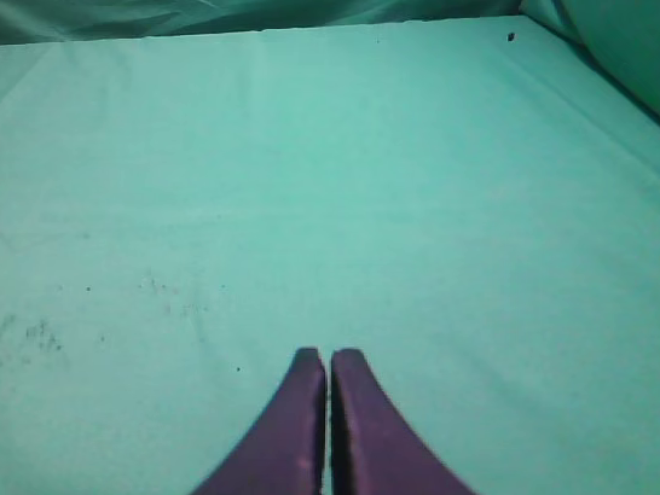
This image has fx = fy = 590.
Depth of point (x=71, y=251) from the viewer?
Point (x=71, y=251) sits about 14.8 in away.

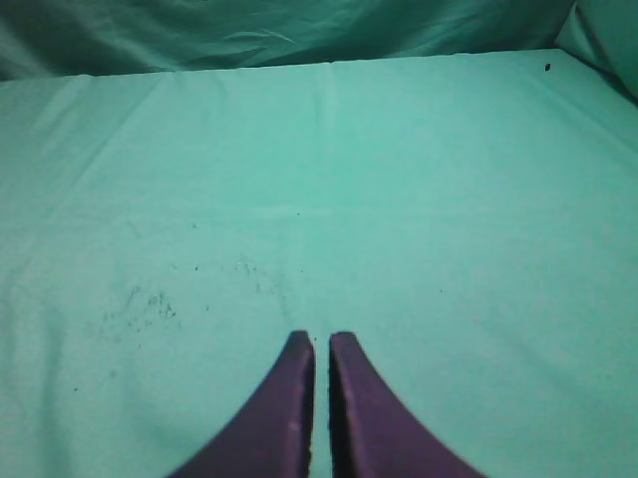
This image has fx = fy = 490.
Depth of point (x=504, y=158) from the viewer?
Point (x=504, y=158) sits about 17.5 in away.

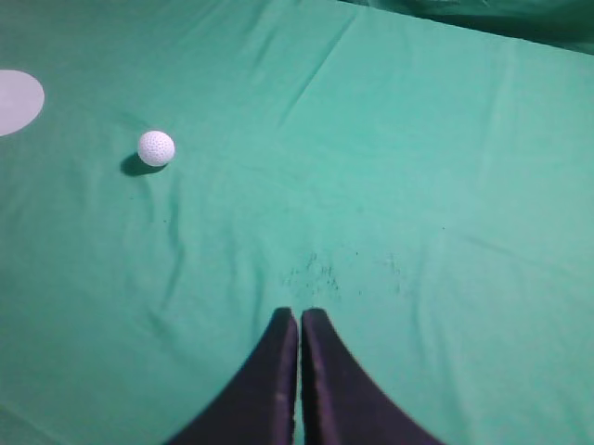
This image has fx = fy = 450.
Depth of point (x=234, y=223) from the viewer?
Point (x=234, y=223) sits about 19.0 in away.

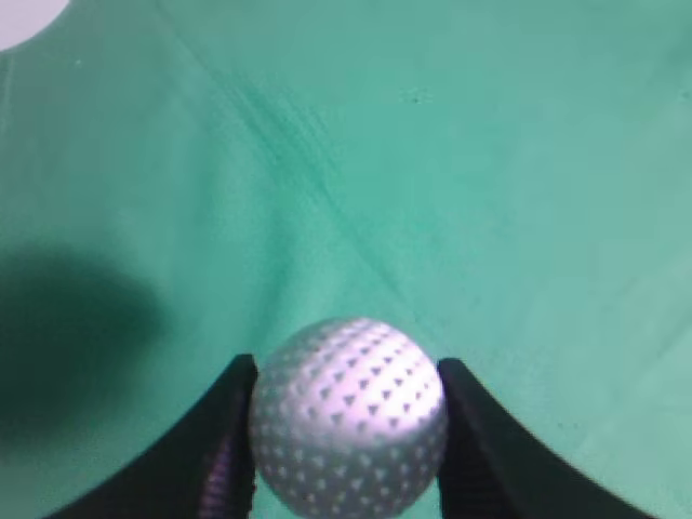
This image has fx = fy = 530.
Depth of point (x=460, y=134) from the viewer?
Point (x=460, y=134) sits about 10.4 in away.

